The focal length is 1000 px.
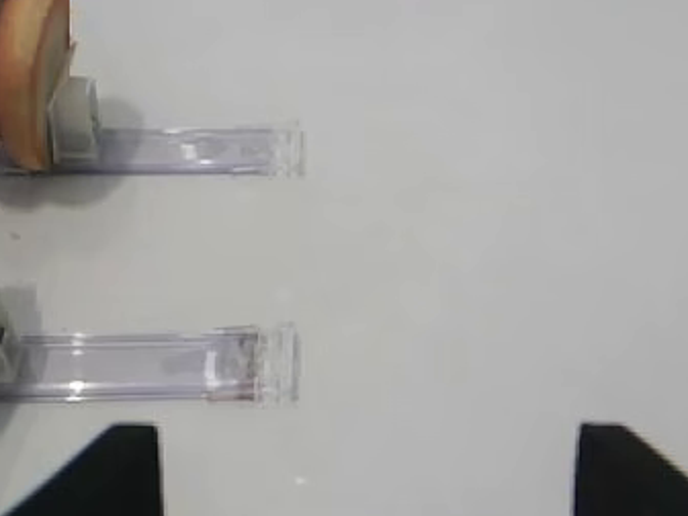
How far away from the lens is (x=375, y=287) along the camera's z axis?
18.54 inches

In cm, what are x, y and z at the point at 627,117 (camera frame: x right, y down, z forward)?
(16.1, -7.9, 56.5)

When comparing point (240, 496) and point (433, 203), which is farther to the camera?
point (433, 203)

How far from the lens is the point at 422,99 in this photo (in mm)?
577

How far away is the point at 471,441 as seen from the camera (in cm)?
40.9

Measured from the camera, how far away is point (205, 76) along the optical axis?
59.0 cm

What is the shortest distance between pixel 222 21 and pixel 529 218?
24.8 cm

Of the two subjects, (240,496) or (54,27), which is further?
(54,27)

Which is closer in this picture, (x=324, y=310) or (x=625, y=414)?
(x=625, y=414)

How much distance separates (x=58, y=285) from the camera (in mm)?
471

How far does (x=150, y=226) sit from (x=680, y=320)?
0.847ft

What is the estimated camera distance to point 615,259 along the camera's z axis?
48.4cm

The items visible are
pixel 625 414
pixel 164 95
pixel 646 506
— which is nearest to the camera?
pixel 646 506

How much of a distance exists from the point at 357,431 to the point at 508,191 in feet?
0.561

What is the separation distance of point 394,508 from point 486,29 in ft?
1.145

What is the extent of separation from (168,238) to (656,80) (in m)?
0.302

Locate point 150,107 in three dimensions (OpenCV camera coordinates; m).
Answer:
(-0.109, -0.085, 0.568)

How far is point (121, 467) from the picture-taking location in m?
0.103

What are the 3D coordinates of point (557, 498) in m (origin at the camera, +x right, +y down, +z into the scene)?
(0.084, 0.095, 0.390)

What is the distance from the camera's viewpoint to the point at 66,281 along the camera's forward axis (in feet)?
1.552

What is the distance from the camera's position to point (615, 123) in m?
0.560

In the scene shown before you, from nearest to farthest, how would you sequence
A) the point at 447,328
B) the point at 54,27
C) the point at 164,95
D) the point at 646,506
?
1. the point at 646,506
2. the point at 447,328
3. the point at 54,27
4. the point at 164,95

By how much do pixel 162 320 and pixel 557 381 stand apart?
17.9 centimetres
